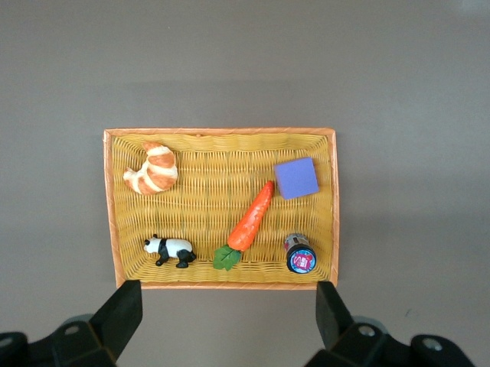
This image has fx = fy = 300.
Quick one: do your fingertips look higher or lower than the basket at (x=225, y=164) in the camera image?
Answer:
The fingertips are lower in the camera image.
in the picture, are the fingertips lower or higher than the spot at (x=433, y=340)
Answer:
The fingertips are higher in the picture.
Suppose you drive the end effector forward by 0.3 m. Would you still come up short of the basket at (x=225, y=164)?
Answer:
yes
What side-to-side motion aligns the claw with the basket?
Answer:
From here, 0.032 m left.
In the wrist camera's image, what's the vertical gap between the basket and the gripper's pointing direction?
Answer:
0.069 m up.
